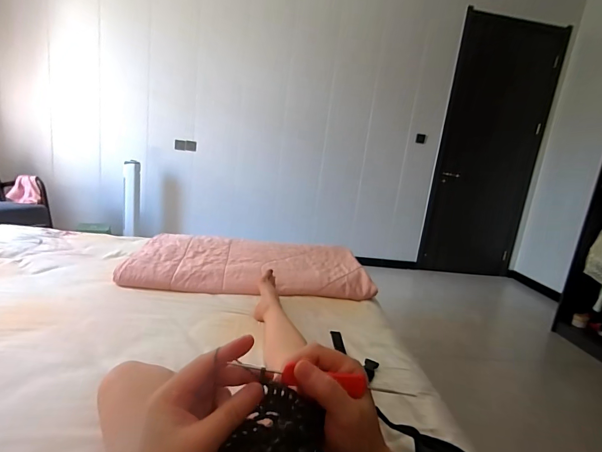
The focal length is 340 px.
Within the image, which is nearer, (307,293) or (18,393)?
(18,393)

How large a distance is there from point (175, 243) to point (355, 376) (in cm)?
131.7

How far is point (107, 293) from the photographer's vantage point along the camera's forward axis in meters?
1.097

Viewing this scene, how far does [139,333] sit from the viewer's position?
92.6 centimetres

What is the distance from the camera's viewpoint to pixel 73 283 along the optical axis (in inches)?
44.24

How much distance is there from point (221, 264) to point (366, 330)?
60.3 centimetres

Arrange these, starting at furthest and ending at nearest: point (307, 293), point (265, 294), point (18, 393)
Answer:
point (307, 293) > point (265, 294) > point (18, 393)

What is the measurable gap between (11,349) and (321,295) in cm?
87.0

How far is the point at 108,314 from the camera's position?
0.989 m

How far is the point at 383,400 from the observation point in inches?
31.08

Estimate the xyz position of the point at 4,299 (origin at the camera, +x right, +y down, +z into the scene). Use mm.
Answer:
(-839, 210, 977)

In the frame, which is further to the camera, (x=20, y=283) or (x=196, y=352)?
(x=20, y=283)

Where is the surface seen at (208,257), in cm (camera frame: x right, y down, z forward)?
(-36.8, 12.8, 136.7)

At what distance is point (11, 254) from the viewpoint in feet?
4.235

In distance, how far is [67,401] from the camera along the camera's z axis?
693 mm

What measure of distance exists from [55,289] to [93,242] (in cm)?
50.3

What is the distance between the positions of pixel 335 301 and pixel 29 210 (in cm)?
223.0

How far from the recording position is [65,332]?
0.885 meters

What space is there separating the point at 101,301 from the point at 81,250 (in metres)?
0.519

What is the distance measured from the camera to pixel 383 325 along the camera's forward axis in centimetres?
107.8

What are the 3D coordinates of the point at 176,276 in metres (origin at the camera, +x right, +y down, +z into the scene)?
(-0.435, 0.179, 1.202)

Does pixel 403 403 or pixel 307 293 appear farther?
pixel 307 293

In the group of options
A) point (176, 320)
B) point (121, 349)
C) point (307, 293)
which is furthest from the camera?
point (307, 293)
